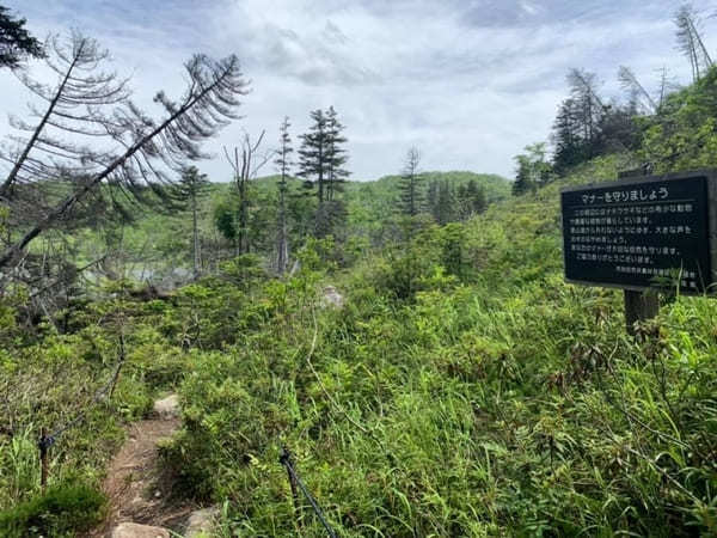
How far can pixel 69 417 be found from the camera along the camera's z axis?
3604mm

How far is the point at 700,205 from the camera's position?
2.16 metres

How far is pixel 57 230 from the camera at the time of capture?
5676mm

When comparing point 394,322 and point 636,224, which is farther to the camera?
point 394,322

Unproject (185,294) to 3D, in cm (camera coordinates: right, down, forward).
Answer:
(-288, 43, 619)

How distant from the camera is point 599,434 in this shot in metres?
1.70

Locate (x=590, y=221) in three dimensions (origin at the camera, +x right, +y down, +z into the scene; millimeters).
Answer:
(1755, -356, 2803)

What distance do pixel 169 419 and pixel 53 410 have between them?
110 centimetres

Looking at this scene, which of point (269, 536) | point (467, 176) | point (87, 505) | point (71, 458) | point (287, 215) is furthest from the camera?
point (467, 176)

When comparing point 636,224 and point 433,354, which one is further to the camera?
point 433,354

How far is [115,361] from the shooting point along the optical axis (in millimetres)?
5328

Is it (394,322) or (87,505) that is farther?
(394,322)

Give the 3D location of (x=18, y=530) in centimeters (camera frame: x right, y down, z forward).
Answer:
(-200, 153, 218)

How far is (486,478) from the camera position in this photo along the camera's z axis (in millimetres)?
1868

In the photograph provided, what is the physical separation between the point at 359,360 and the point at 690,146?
7.02 meters

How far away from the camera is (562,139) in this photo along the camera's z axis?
25.3 m

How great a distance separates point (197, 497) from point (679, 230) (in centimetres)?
363

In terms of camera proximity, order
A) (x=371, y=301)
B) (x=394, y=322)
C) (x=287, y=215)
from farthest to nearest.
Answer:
(x=287, y=215), (x=371, y=301), (x=394, y=322)

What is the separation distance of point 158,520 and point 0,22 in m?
6.72

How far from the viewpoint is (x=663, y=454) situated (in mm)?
1537

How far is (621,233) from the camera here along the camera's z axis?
2.56 meters

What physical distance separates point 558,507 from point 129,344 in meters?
6.18

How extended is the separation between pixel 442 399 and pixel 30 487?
3.08m
